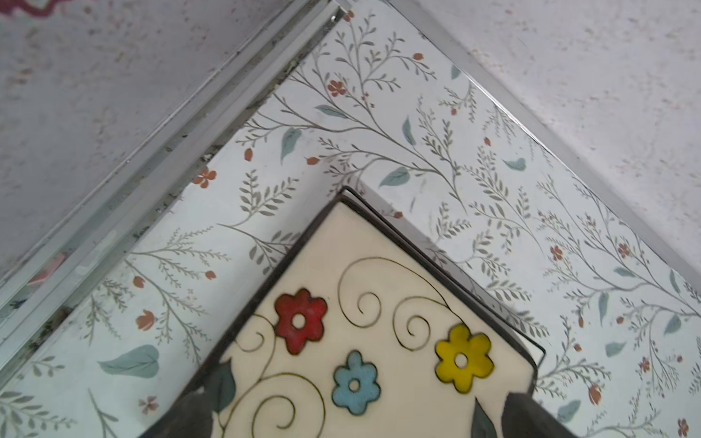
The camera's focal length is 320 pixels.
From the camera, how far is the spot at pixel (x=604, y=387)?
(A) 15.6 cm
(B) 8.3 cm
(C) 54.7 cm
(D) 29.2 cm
(D)
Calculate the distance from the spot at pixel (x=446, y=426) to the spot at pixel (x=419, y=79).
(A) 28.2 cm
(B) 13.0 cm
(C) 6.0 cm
(A)
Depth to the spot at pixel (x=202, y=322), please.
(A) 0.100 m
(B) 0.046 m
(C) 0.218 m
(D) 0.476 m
(C)
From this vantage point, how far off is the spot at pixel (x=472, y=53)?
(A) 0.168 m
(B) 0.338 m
(B)
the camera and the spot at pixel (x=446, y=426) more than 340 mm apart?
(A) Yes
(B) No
(B)
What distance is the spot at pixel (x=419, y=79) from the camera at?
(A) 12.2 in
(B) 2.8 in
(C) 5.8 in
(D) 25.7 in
(A)
